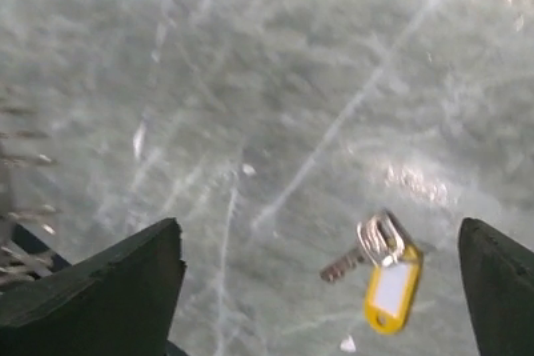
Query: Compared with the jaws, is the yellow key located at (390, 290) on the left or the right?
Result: right
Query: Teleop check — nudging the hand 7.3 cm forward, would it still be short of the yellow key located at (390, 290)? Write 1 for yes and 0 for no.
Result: 0
